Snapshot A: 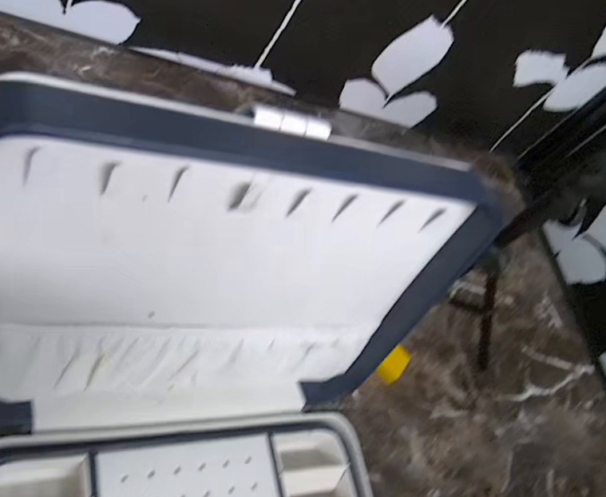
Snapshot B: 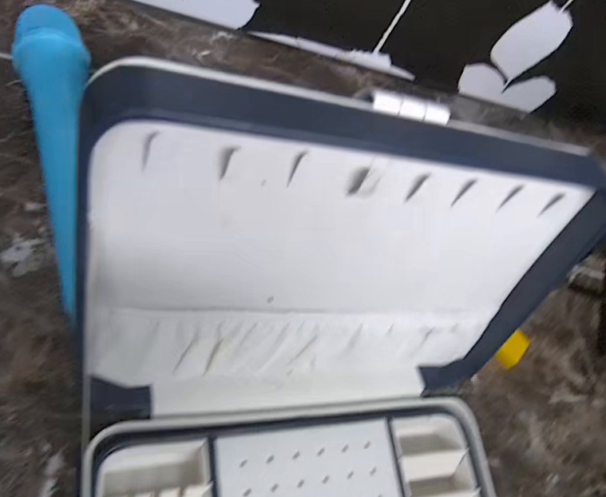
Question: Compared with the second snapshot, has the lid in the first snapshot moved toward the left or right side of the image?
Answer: Left

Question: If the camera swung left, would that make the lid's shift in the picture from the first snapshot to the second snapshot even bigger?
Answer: Yes

